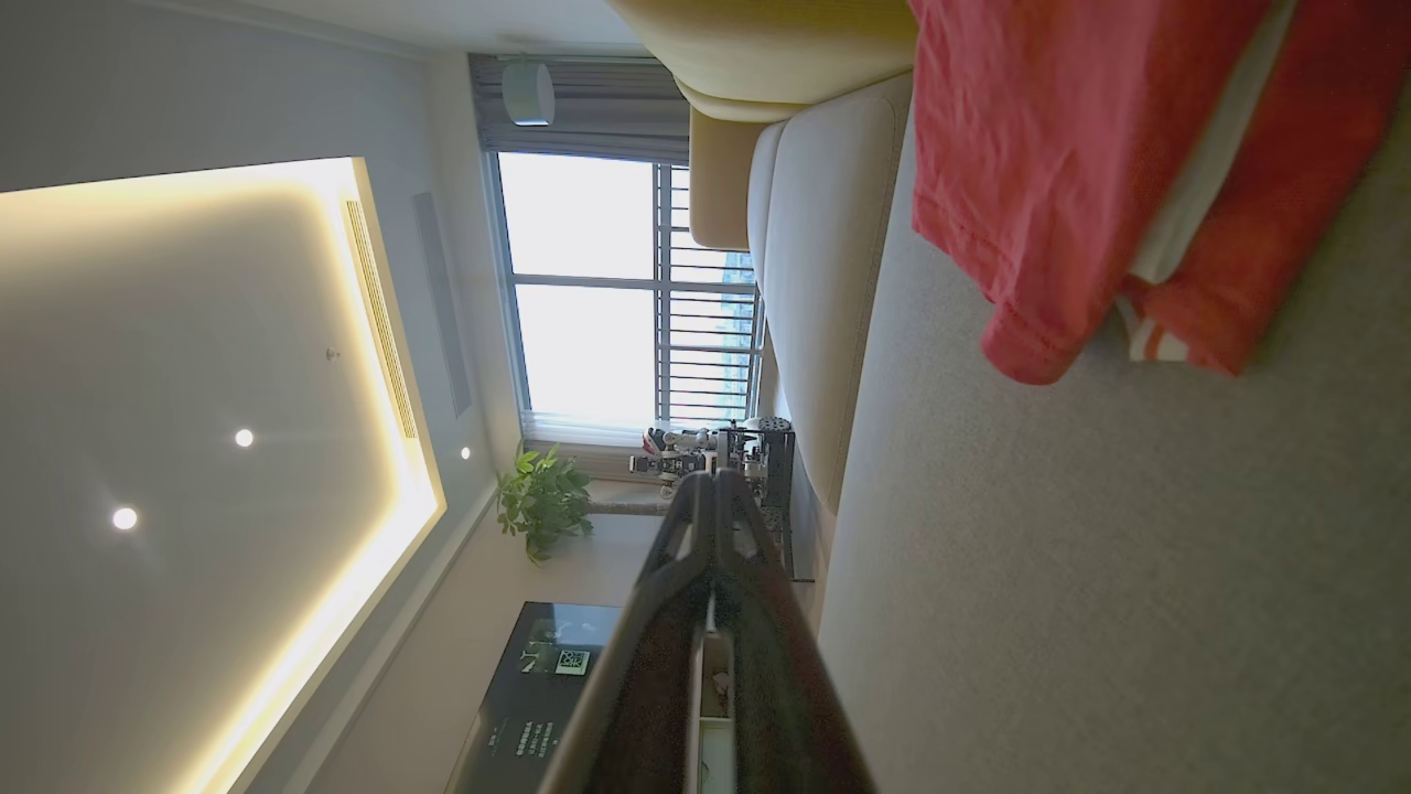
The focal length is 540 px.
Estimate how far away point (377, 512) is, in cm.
330.4
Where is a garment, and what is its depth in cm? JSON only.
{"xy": [1047, 165], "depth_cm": 14.6}
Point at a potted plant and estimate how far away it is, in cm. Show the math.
Location: (542, 501)
Opposite edges: (511, 534), (578, 470)
Apparent span = √((578 - 511)² + (534 - 470)²) = 93 px
Physical span ≈ 65.5 cm
Distance = focal length × physical span / apparent span = 540 × 65.5 / 93 = 380.3 cm
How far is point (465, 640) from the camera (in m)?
3.23
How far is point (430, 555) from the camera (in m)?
3.63
